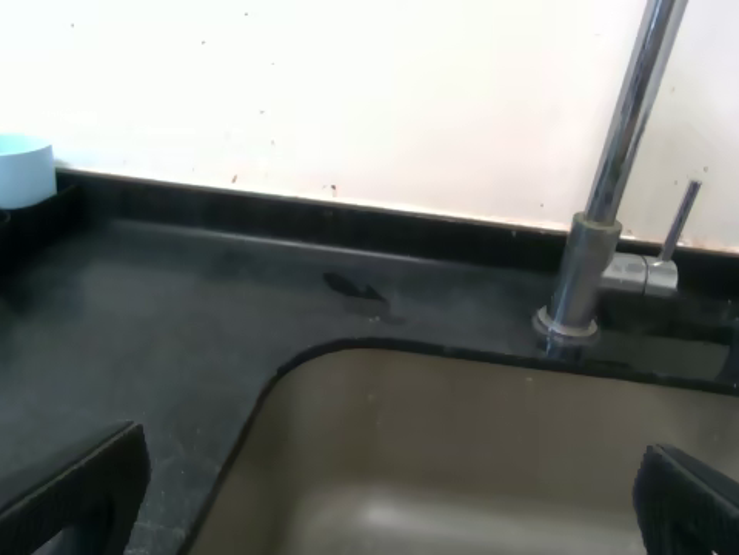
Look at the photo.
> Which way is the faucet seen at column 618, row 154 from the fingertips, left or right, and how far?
Right 0.150 metres.
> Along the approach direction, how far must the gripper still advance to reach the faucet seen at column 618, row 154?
0.279 metres.
